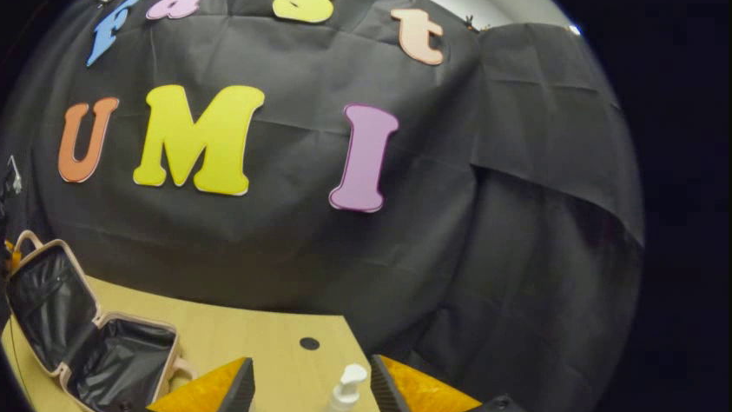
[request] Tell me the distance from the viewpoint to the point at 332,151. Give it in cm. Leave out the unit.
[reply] 76.4
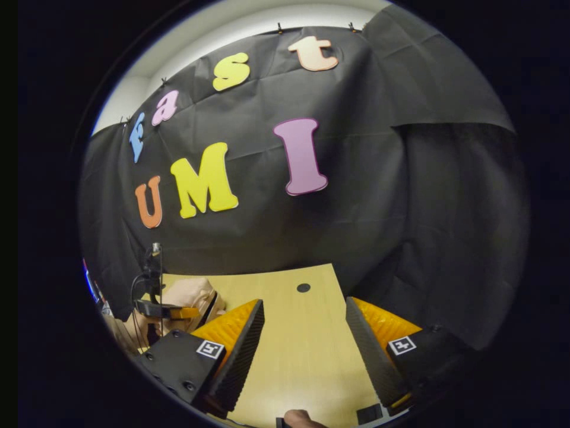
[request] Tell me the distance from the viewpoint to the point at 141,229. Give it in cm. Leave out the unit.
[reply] 92.4
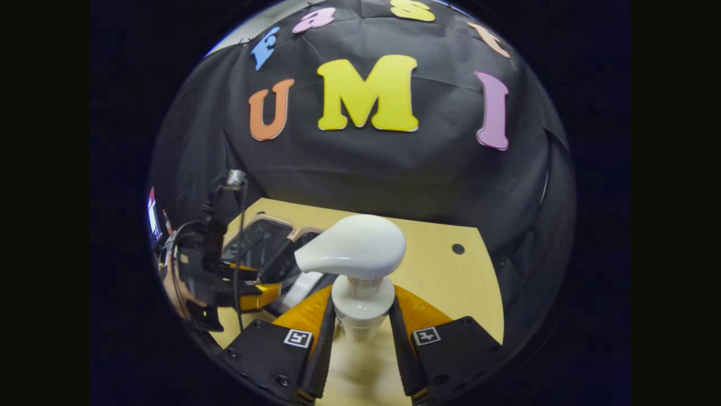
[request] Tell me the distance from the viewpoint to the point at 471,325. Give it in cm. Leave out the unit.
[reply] 6.2
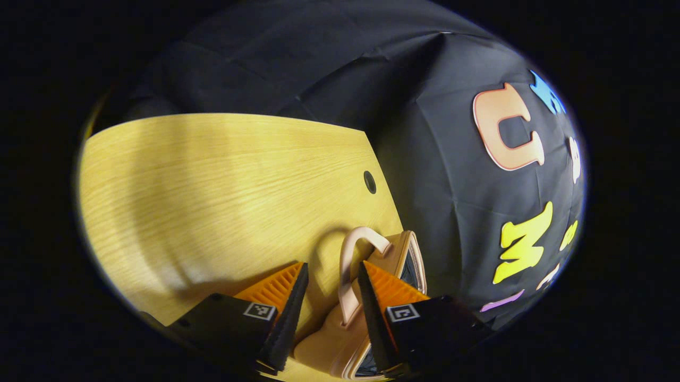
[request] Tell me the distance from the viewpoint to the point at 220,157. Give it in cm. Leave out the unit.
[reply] 9.6
